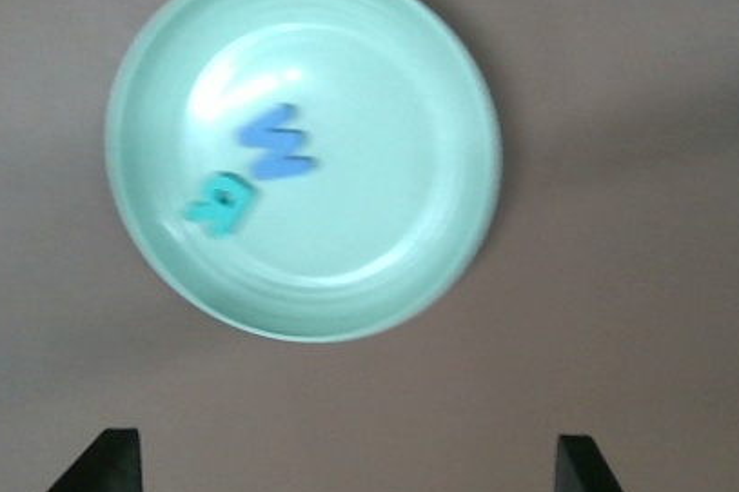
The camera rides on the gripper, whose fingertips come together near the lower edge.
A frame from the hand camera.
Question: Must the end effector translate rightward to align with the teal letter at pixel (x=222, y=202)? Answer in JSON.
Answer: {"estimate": false}

